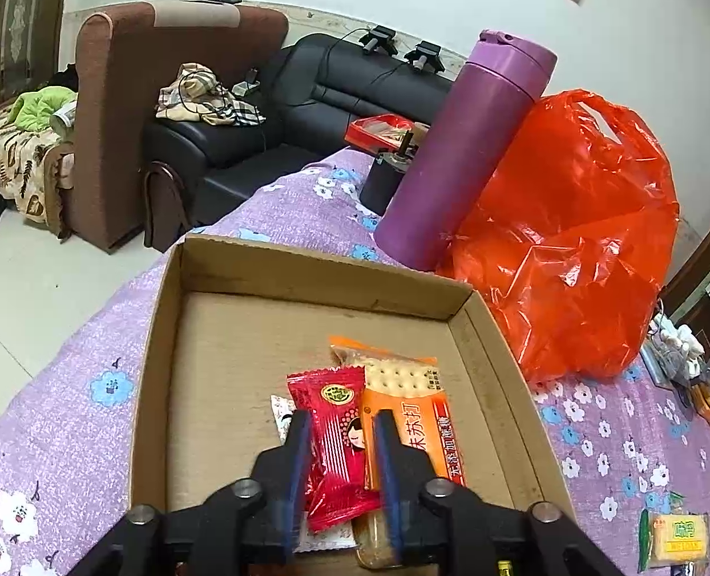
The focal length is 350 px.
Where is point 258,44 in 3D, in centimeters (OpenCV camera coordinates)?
(-40.4, -108.6, 122.6)

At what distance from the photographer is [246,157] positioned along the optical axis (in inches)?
44.53

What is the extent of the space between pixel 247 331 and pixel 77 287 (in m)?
1.228

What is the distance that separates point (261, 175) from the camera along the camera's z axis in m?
1.075

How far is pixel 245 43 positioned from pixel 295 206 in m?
1.336

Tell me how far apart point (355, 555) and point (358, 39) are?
66.57 inches

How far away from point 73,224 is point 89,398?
1431 mm

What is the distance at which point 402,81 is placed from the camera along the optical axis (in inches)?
48.48

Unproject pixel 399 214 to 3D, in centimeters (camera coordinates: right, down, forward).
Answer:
(3.7, -6.1, 28.7)

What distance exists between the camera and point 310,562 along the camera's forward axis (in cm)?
11.5

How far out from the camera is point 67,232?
1106 mm

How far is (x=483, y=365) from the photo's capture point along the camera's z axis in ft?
0.755

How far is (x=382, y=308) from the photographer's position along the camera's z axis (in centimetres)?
24.4

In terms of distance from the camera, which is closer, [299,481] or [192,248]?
[299,481]

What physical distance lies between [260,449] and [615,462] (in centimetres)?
30.2

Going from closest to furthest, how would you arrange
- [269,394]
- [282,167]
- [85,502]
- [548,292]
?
[85,502] < [269,394] < [548,292] < [282,167]

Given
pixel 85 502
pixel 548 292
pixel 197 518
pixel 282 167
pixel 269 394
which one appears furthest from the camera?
pixel 282 167

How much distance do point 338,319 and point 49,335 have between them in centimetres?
116.1

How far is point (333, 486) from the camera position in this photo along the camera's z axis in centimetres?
11.9

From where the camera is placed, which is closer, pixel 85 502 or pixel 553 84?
pixel 85 502

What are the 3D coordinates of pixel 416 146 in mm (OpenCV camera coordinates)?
(65, -152, 348)

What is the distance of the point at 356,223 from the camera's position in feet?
1.049

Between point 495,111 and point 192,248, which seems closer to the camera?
point 192,248
